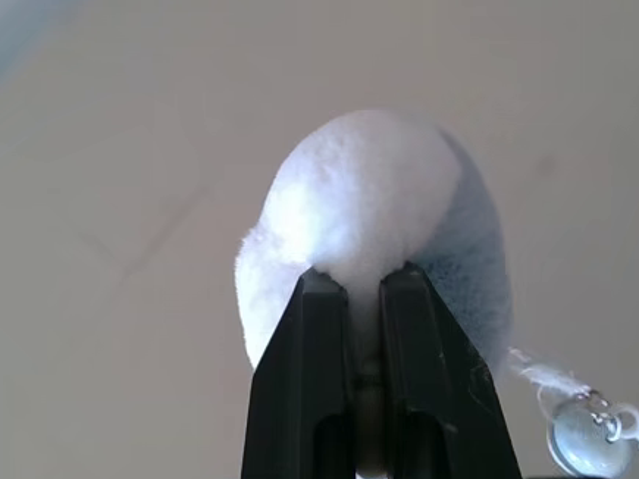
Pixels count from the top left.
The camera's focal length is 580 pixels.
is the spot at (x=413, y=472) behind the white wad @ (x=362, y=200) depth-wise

no

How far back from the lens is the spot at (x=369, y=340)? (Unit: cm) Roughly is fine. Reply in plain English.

The spot at (x=369, y=340) appears at a camera distance of 11 cm.

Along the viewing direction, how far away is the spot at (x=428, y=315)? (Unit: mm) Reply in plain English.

The spot at (x=428, y=315) is at a depth of 98 mm.

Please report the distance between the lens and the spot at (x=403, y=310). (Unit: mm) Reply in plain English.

The spot at (x=403, y=310) has a depth from the camera of 100 mm.

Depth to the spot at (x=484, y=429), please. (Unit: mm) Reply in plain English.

The spot at (x=484, y=429) sits 75 mm from the camera.

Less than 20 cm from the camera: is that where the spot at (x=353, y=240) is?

yes

